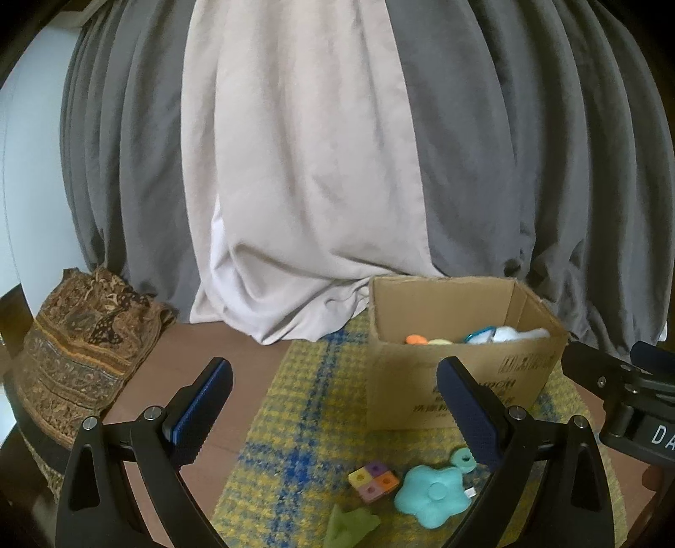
### Is point (383,448) nearer the camera than point (208,175), or is it the reverse?
Point (383,448).

### does the camera sit more than 10 centimeters from point (373,421)
Write 1 for yes and 0 for no.
1

### Point (297,138) — depth?
Somewhere near 38.7 centimeters.

### What is the distance between the camera and point (383,143)?
I'd estimate 38.4 centimeters.

### camera to point (349,259) distance pls
Its depth is about 51.0 centimeters.

### Need depth of point (186,135) from the camera.
38.8 centimeters or so.

